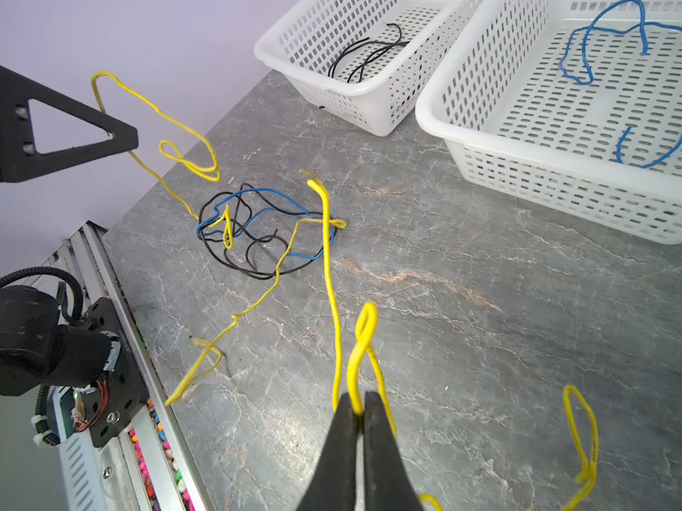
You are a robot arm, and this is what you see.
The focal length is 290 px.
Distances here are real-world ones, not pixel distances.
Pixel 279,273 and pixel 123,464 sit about 25.2 cm from each other.
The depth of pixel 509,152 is 20.0 cm.
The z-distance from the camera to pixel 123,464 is 33.5 cm.
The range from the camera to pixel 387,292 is 30.3 cm.
